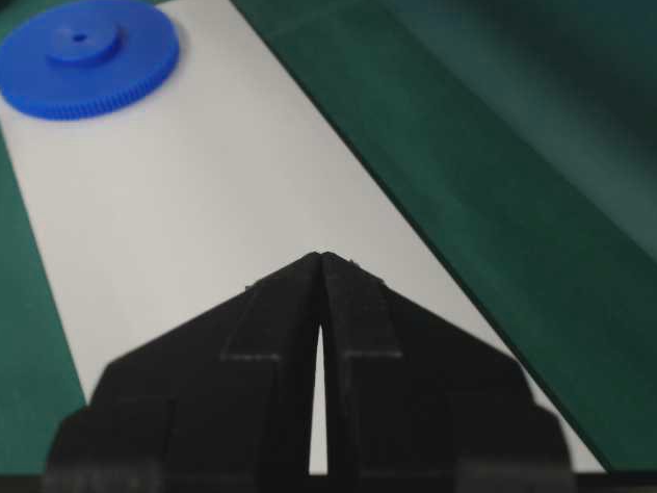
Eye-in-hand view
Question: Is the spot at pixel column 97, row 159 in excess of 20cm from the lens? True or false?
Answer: true

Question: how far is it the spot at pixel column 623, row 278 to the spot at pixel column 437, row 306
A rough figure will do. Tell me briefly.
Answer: About 11cm apart.

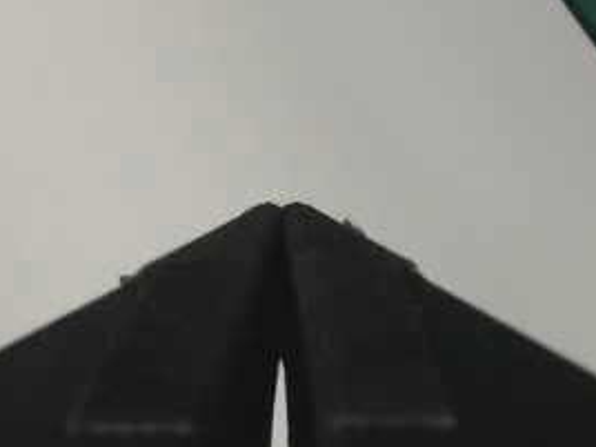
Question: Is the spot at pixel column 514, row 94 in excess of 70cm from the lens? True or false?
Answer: false

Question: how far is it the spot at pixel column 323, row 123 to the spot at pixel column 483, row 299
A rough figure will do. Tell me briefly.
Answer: About 7cm apart.

